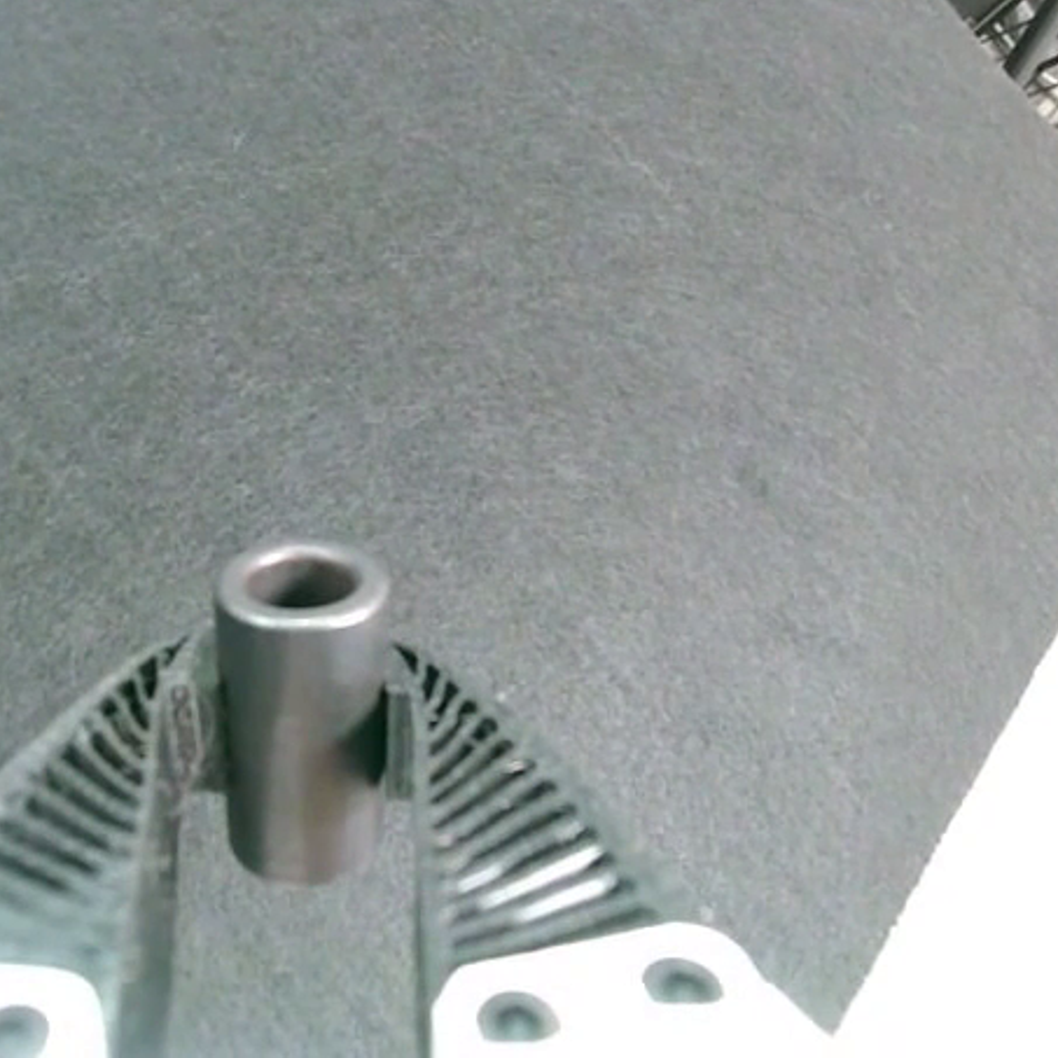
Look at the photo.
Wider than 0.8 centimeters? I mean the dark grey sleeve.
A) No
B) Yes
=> B)
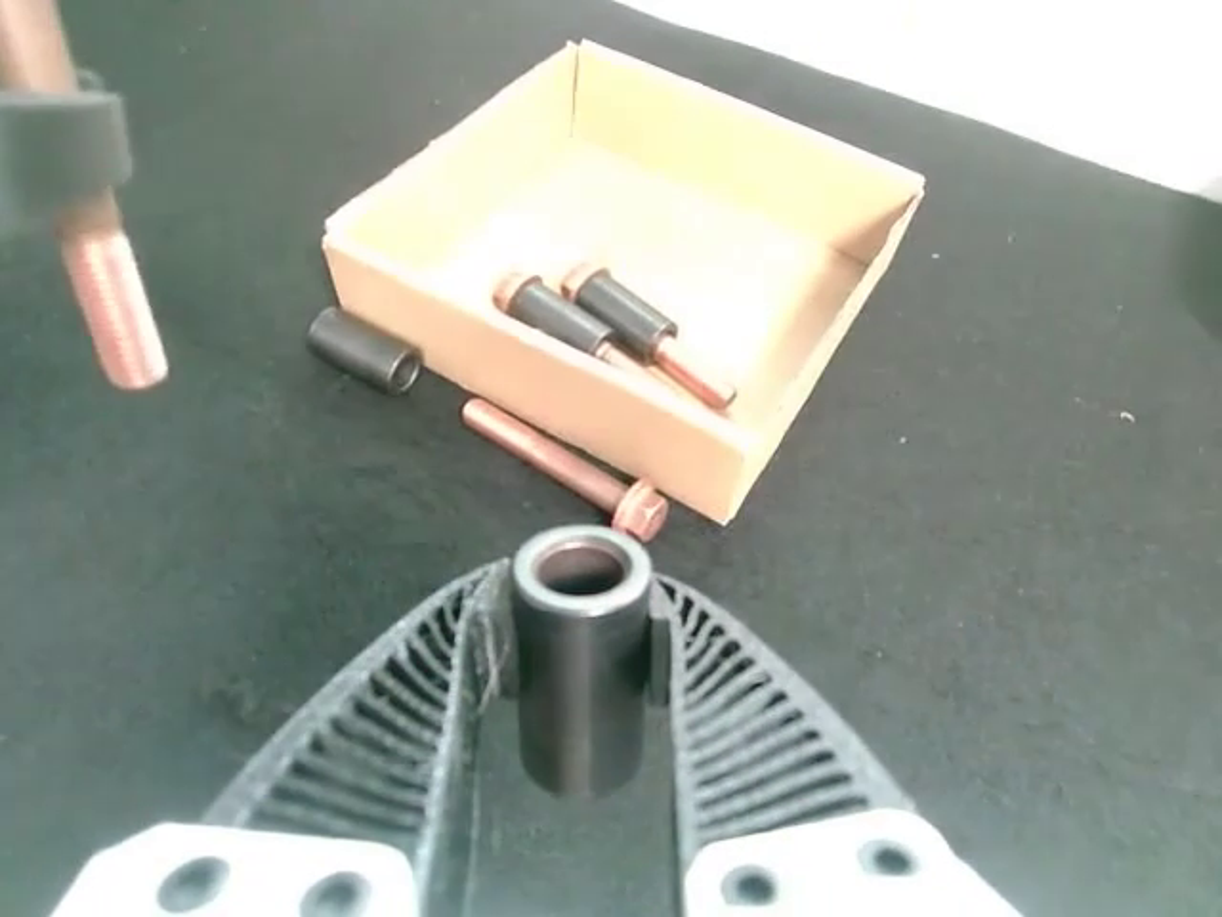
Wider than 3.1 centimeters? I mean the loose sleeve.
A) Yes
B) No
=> B)
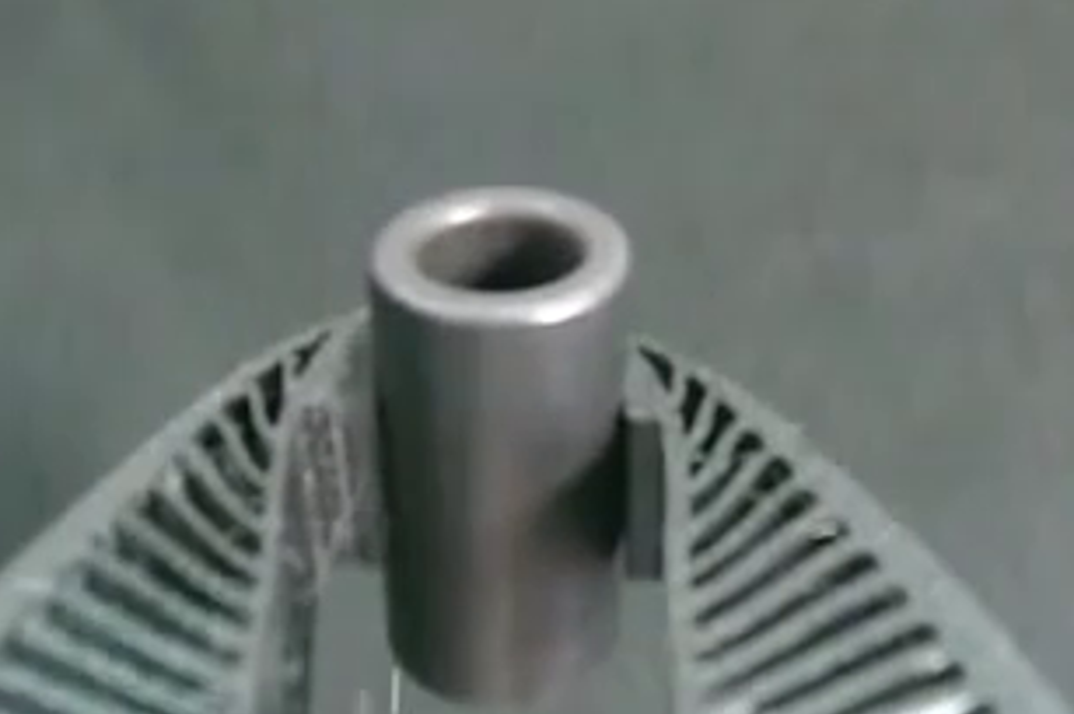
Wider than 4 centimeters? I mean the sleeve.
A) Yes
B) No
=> B)
